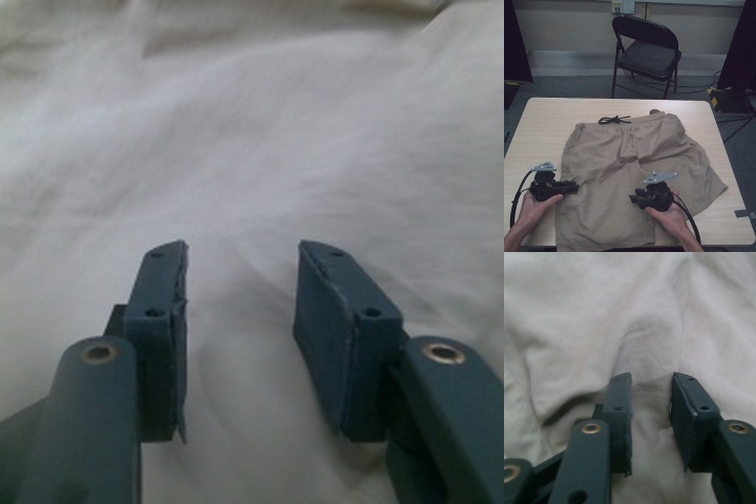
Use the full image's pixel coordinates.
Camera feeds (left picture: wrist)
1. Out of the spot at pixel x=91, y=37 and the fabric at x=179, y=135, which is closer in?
the fabric at x=179, y=135
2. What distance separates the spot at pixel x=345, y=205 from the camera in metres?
0.142 m
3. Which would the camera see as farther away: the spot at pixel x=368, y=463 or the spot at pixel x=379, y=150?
the spot at pixel x=379, y=150
